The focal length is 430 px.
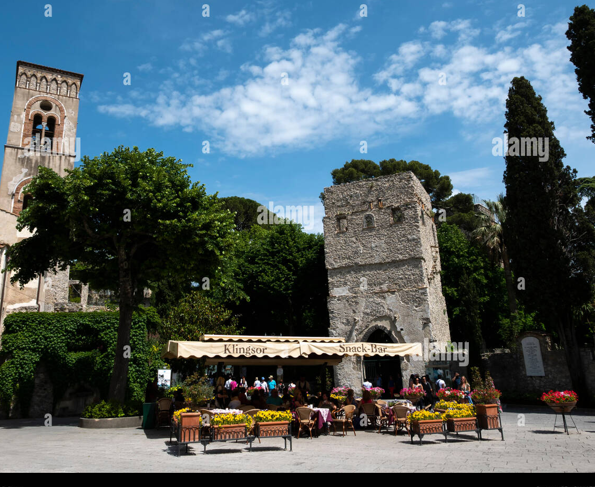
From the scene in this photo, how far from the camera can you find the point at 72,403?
20077mm

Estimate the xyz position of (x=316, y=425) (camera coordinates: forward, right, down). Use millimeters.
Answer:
(12174, 520, 5125)

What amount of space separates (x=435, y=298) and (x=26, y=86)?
117 ft

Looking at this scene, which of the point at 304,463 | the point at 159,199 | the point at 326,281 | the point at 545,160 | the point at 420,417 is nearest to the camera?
the point at 304,463

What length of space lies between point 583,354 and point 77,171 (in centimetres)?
2157

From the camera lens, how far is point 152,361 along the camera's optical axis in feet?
69.3

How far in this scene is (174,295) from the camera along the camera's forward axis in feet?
92.5

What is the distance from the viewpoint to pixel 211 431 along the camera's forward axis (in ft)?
30.1

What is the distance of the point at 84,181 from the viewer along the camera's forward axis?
45.3 feet

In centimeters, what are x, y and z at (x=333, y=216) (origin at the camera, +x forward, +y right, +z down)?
(2759, 229, -173)

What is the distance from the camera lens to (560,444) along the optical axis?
33.0 feet

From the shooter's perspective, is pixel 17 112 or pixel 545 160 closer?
pixel 545 160

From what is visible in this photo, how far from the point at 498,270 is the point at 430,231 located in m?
10.1

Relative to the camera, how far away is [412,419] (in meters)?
10.5

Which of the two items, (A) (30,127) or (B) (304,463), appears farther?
(A) (30,127)

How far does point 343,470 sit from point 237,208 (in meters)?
47.2

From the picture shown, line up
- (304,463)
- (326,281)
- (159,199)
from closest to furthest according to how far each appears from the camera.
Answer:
(304,463) < (159,199) < (326,281)

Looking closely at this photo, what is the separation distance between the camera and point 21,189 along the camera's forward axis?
3184cm

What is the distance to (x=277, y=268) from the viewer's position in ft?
101

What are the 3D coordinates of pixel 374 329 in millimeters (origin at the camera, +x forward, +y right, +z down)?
(24638, 4355, 4869)

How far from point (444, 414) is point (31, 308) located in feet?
73.0

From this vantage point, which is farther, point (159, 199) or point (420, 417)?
point (159, 199)

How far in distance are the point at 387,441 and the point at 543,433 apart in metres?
4.48
